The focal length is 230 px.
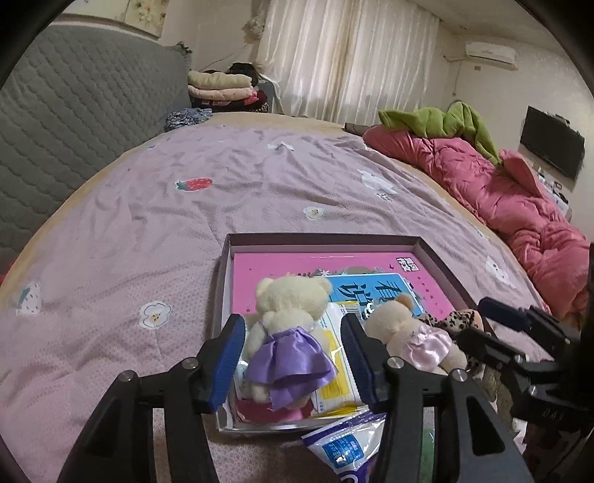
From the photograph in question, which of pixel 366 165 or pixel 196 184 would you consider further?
pixel 366 165

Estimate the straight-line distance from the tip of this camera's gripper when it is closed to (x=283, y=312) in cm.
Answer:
3.1

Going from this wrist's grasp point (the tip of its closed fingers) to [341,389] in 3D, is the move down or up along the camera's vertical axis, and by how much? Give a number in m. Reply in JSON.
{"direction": "down", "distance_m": 0.061}

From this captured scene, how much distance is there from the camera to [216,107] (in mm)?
1344

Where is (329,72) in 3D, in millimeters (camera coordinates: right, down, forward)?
(395, -2147, 1937)

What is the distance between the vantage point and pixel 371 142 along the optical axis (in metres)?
0.944

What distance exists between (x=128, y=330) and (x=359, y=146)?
86.5 centimetres

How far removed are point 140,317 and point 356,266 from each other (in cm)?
27.2

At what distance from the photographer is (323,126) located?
1.223 metres

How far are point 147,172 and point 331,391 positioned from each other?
0.542 metres

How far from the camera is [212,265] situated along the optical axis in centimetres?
26.5

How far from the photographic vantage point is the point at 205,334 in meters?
0.195

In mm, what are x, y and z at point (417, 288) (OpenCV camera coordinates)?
(171, 40, 282)

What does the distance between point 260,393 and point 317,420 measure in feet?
0.162

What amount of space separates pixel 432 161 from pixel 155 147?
3.433 ft

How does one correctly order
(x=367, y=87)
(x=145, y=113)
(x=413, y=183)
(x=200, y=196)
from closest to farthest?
(x=200, y=196)
(x=413, y=183)
(x=145, y=113)
(x=367, y=87)

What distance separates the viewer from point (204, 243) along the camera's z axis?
292 millimetres

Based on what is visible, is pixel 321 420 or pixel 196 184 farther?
pixel 196 184

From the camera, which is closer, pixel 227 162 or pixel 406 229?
pixel 406 229

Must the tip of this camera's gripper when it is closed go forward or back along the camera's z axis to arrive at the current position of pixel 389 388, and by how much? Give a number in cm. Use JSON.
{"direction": "back", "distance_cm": 6.4}

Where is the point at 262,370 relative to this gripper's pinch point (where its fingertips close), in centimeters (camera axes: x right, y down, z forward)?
(-2.0, 3.5, 0.0)

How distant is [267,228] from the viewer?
1.118ft

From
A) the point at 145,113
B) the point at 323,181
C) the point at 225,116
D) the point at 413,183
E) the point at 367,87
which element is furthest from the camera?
the point at 367,87

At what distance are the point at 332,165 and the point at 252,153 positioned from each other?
0.221 meters

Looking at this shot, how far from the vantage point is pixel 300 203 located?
40.0cm

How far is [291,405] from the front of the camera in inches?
4.74

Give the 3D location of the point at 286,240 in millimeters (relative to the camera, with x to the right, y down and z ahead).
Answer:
(-11, -25, 299)
